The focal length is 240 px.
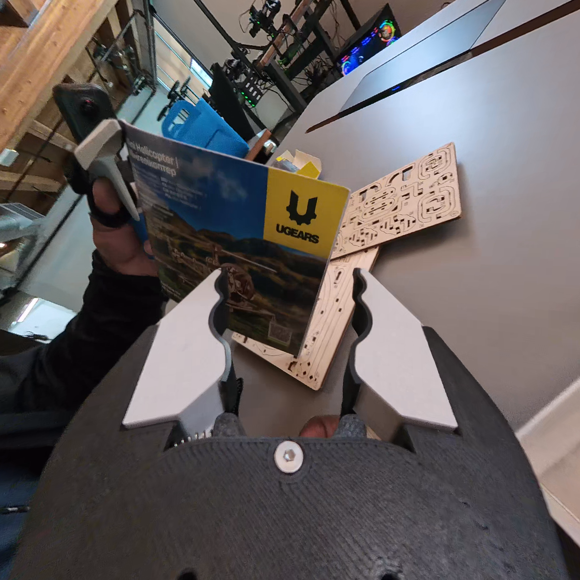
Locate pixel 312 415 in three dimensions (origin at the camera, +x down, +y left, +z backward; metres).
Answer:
(0.093, -0.017, -0.180)

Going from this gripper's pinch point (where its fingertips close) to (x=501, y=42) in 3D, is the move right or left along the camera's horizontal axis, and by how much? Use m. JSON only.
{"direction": "right", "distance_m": 0.216}

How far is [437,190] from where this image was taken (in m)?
0.190

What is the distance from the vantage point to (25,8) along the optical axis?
9.366 feet

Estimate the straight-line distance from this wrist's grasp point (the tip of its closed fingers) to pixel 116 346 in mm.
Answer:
290

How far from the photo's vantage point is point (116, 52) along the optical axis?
15.855ft

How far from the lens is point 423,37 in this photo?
0.379 meters

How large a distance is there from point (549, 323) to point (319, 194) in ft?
0.408

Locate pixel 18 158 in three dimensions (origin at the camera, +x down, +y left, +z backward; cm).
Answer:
(-232.4, 480.6, -430.9)

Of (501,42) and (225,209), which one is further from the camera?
(501,42)

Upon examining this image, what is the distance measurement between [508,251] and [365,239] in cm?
9.9

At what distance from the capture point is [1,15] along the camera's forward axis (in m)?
2.871

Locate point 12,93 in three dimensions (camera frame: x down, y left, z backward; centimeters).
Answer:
(-257.4, 363.8, -318.7)

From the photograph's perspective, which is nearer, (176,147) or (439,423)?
(439,423)

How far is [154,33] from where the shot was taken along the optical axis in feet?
15.237

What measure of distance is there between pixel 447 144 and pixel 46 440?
0.503m

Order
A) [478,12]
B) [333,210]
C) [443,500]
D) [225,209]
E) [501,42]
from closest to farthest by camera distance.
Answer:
[443,500]
[333,210]
[225,209]
[501,42]
[478,12]

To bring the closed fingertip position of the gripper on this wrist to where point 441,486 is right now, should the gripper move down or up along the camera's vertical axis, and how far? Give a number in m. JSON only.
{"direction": "down", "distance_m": 0.053}

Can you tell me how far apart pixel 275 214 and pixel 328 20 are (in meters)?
3.476

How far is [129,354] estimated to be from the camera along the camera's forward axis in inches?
3.02

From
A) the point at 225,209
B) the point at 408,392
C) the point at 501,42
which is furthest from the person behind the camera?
the point at 501,42

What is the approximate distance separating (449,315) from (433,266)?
0.040 meters

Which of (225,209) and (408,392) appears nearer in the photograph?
(408,392)

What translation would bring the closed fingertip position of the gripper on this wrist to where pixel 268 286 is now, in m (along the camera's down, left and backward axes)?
(0.013, 0.013, -0.007)

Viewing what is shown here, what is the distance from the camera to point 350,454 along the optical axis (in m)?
0.051

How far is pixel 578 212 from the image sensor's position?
128 millimetres

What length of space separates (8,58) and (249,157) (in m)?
4.510
